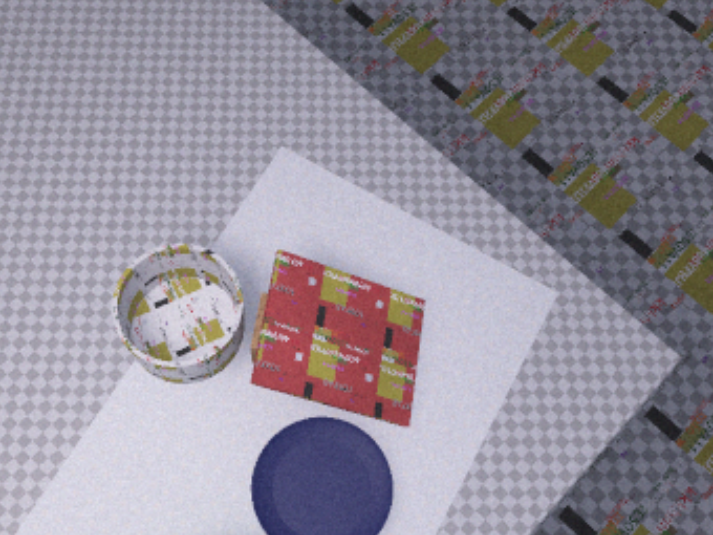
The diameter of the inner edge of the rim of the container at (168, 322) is 12.0 cm.
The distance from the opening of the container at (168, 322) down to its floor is 7.7 cm.
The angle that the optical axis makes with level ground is 68°.
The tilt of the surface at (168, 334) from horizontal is 0°.
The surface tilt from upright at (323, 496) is 90°.
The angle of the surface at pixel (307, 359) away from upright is 65°.
